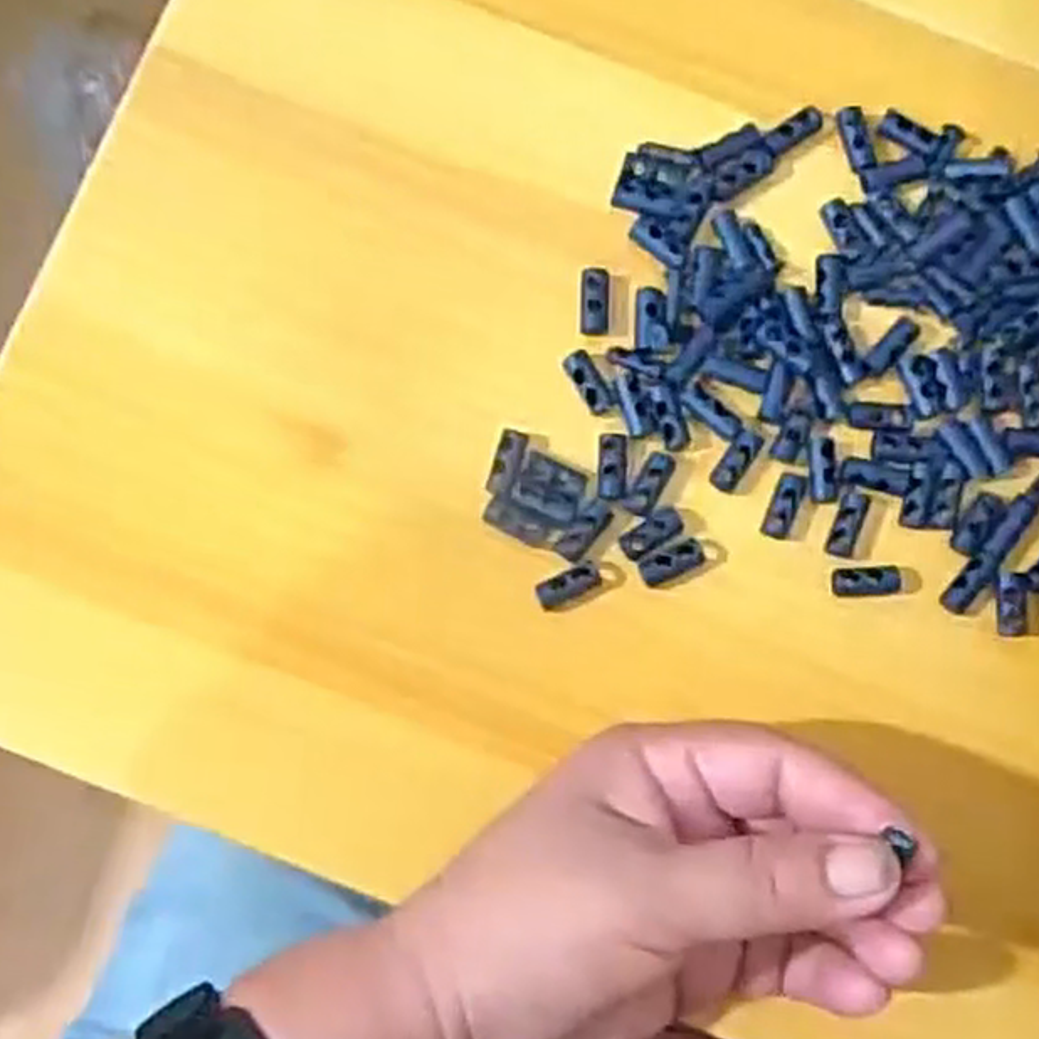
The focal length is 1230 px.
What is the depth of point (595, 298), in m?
0.345
